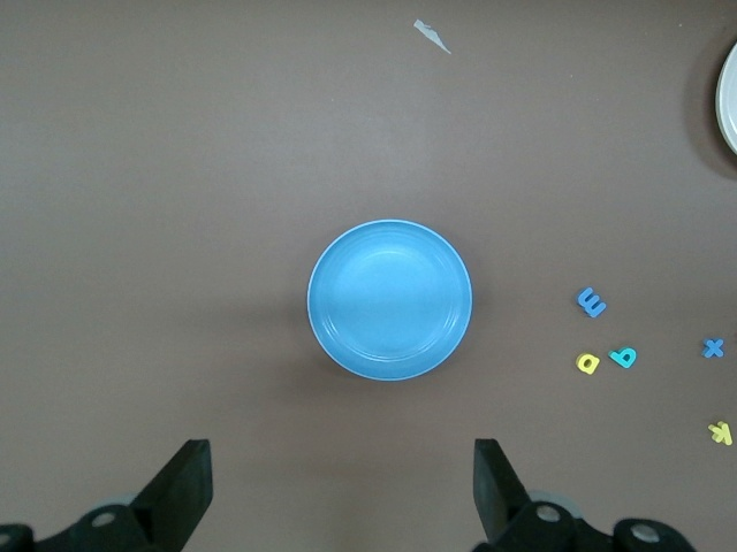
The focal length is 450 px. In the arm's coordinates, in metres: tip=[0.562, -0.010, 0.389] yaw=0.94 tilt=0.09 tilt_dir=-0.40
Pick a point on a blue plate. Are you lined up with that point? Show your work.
Blue plate: at (389, 300)
Where the gripper would land: (356, 275)
Offset right in the image ≈ 0.040 m
Offset up in the image ≈ -0.033 m
Image right, in the arm's axes = (cos(yaw), sin(yaw)) = (cos(0.94), sin(0.94)) = (0.590, 0.808)
Image up, in the arm's axes = (-sin(yaw), cos(yaw)) = (-0.808, 0.590)
Move = offset right × image right + offset up × image up = 0.040 × (0.590, 0.808) + (-0.033) × (-0.808, 0.590) = (0.050, 0.013) m
New position = tip + move = (0.562, -0.010) + (0.050, 0.013) = (0.612, 0.003) m
Distance to move = √(0.050² + 0.013²) = 0.052 m
Lined up (within 0.02 m)? 0.052 ≥ 0.02, so no
